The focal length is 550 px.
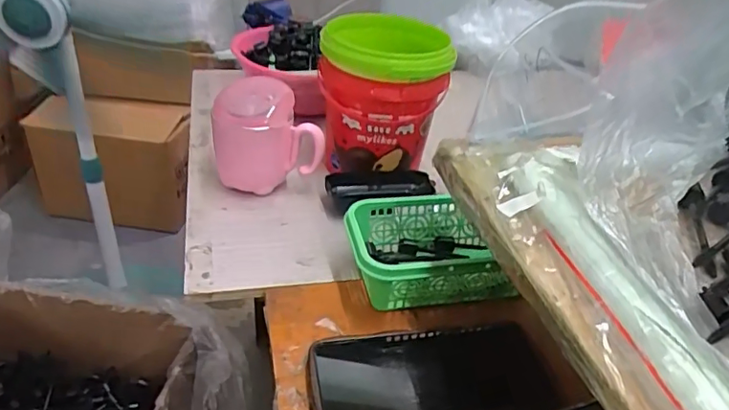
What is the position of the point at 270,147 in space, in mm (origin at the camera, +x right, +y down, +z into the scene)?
(-92, -57, 534)

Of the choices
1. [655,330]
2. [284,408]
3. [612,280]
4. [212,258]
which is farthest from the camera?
[212,258]

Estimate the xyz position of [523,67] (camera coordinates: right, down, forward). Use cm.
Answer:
(17.2, -14.8, 59.1)

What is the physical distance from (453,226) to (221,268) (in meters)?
0.209

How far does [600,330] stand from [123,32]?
174.3 cm

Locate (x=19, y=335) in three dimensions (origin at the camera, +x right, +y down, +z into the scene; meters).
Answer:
(-0.529, 0.200, 0.838)

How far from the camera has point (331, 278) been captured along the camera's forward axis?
0.468 metres

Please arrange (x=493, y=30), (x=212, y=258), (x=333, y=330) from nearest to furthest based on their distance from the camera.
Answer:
(x=333, y=330), (x=212, y=258), (x=493, y=30)

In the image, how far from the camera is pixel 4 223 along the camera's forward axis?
97.7 centimetres

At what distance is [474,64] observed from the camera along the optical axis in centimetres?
92.7

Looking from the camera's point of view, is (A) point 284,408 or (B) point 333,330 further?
(B) point 333,330

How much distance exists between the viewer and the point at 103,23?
1.856 meters

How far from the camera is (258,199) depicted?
1.837 ft

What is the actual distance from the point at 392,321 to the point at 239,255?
0.505 ft

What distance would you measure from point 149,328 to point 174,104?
2.966ft

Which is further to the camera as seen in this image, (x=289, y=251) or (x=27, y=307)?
(x=27, y=307)

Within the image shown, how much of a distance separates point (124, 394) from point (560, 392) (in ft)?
2.267

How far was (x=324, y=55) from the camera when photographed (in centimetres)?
52.4

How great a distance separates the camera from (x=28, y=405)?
30.19 inches

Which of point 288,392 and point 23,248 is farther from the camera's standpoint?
point 23,248

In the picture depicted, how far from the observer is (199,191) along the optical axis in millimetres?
555

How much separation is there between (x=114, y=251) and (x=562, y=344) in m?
1.231

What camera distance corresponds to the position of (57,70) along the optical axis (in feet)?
3.278
